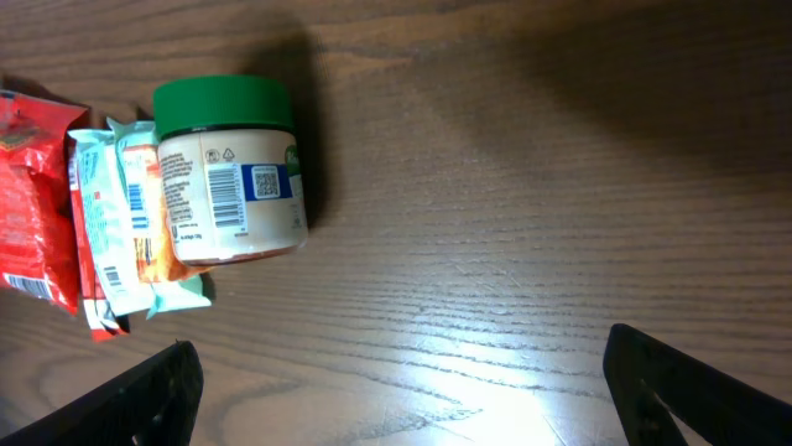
After a quarter turn to the left, which edge would the jar be closer to, the bottom or top? -> Bottom.
Would a line sliding down from the top of the photo reach the red snack packet at x=40, y=271 before the jar? -> No.
Going by the picture, should the jar be shifted right or left to make it more off-centre? -> Left.
Which of the jar or the red snack packet at x=40, y=271 could the wrist camera touch with a shorter straight move? -> The jar.
If the two were slid sideways, each keeping its distance from the camera, until they overlapped in the picture, which of the jar or the red snack packet at x=40, y=271 would be on top? -> The jar.
